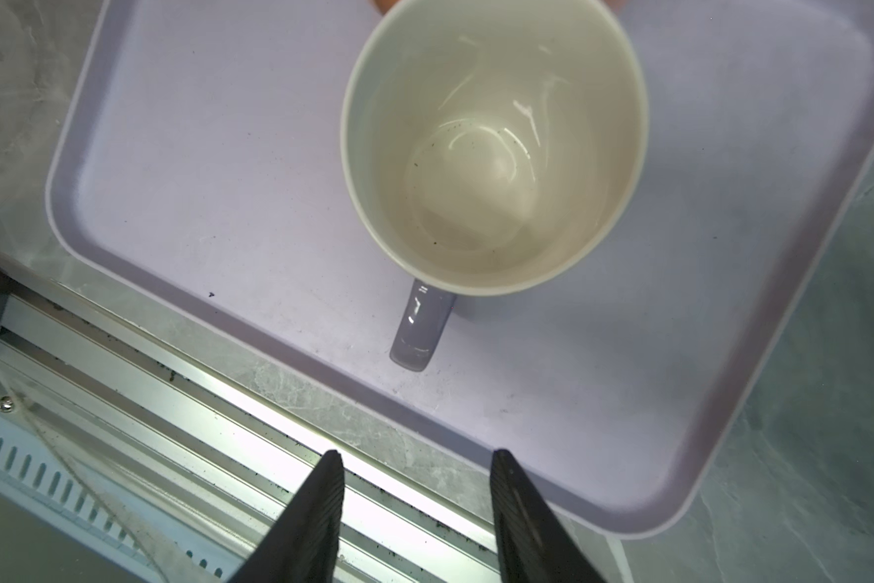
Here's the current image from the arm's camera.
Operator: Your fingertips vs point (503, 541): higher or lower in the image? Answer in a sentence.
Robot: The fingertips are higher in the image.
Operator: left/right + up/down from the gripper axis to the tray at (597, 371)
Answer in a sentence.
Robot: To center the tray at (597, 371) on the tool axis, the gripper moves 3.9 in to the right and 1.4 in down.
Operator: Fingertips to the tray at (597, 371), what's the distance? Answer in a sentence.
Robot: The straight-line distance between the gripper tips and the tray is 5.1 in.
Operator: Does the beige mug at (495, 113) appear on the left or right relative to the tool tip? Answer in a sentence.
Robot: The side of the gripper that the beige mug is on is the right.
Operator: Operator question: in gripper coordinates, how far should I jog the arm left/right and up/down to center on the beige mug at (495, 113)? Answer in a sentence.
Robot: The alignment correction needed for the beige mug at (495, 113) in the gripper frame is 1.6 in to the right and 3.2 in up.
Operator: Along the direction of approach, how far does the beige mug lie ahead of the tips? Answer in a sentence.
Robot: For the fingertips to be even with the beige mug, the arm must advance 4.7 in.
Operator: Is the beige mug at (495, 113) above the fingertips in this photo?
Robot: Yes.
